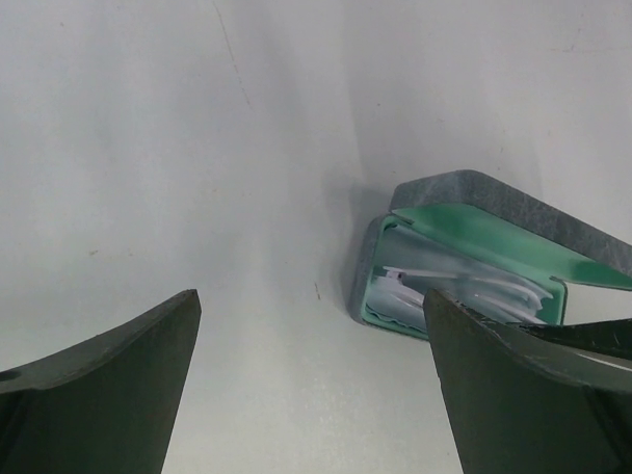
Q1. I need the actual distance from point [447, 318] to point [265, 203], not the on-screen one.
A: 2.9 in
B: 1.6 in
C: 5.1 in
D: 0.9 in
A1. C

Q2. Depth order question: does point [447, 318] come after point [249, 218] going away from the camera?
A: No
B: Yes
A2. A

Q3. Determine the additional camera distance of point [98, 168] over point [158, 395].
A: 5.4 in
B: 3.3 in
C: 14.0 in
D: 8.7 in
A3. B

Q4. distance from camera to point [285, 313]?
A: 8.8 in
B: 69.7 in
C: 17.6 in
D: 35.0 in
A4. A

